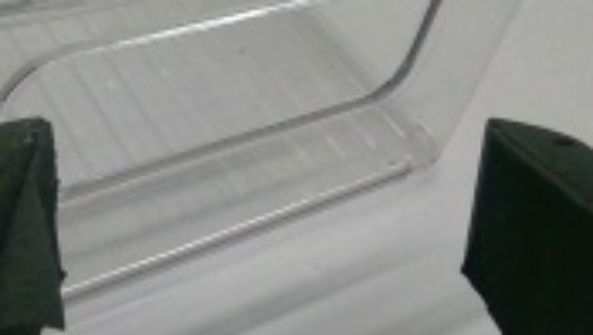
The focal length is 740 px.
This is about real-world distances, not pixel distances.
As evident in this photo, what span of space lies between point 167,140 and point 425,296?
7.5 cm

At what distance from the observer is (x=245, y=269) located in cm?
16.9

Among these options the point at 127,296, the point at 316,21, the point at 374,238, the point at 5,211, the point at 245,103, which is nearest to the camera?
the point at 5,211

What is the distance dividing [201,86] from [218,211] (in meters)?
0.04

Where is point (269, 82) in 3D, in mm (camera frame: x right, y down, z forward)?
(-8, -24, 212)

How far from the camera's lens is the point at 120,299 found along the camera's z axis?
0.15 m

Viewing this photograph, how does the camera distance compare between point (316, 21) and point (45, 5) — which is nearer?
point (45, 5)

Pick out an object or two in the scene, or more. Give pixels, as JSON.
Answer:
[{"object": "clear bin", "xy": [89, 103]}]

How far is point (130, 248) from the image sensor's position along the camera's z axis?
0.538 feet

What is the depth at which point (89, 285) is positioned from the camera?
0.15 metres

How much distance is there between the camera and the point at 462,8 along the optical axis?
15.4 centimetres

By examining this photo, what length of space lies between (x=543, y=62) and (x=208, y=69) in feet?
0.37

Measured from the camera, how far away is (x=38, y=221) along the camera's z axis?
89 millimetres

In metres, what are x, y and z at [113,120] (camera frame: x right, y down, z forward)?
(-0.048, -0.012, 0.189)

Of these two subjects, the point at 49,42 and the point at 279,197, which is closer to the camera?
the point at 49,42

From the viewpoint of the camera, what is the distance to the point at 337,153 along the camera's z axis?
199mm

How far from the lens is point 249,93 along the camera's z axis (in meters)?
0.21

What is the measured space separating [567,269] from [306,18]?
0.16 m
